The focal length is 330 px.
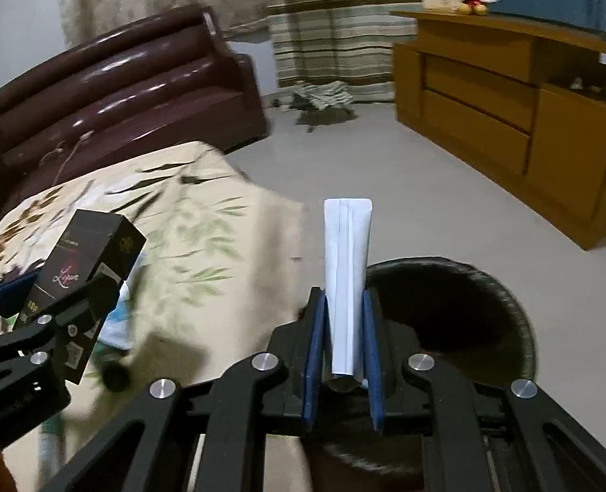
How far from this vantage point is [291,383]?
7.7cm

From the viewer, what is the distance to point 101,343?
7.87 inches

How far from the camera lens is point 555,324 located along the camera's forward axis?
27.68 inches

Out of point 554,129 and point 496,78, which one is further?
point 496,78

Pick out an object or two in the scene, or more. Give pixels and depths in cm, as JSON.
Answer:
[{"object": "flat white paper tube", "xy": [345, 279], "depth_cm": 12.6}]

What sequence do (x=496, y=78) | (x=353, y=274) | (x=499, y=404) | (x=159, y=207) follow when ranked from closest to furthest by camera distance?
(x=499, y=404)
(x=353, y=274)
(x=159, y=207)
(x=496, y=78)

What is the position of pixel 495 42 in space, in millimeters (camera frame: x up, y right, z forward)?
(694, 644, 840)

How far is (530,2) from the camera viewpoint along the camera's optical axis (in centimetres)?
97.1

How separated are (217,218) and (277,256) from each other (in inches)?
2.76

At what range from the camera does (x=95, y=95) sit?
5.698 ft

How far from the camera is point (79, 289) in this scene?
0.405 feet

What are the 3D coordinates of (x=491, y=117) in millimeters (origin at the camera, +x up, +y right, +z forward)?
(495, 727, 1073)

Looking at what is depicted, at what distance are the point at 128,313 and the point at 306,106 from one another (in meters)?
1.944

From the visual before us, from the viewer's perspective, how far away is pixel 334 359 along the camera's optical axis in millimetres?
104

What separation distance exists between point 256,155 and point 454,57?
3.802ft

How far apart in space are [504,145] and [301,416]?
52.29 inches

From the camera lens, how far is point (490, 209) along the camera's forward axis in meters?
1.116

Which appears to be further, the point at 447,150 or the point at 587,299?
the point at 447,150
